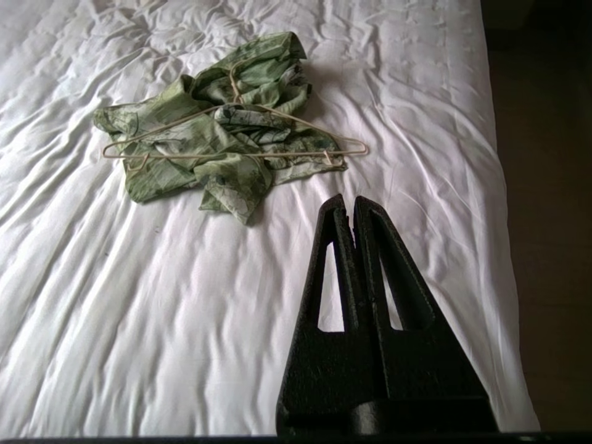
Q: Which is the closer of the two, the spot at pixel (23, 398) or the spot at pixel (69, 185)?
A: The spot at pixel (23, 398).
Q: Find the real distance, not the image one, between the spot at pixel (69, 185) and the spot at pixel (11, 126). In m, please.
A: ~0.194 m.
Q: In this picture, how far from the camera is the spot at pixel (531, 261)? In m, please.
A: ~1.197 m.
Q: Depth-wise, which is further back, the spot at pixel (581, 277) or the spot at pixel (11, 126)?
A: The spot at pixel (581, 277).
